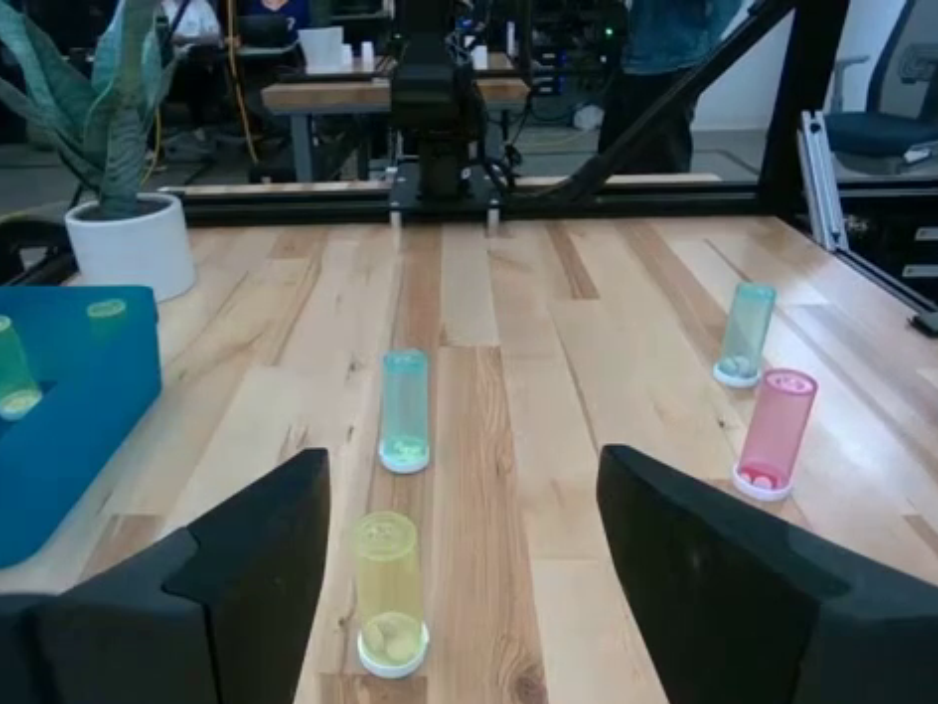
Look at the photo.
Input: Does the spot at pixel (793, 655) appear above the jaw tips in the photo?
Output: No
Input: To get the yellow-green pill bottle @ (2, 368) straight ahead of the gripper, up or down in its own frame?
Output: Down
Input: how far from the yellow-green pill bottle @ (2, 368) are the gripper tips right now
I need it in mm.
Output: 380 mm
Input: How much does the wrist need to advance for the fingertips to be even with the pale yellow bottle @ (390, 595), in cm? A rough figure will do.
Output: 9 cm
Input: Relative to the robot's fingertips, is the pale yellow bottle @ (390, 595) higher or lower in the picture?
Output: Lower
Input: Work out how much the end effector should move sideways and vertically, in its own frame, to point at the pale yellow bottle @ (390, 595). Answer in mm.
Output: Left 18 mm, then down 98 mm
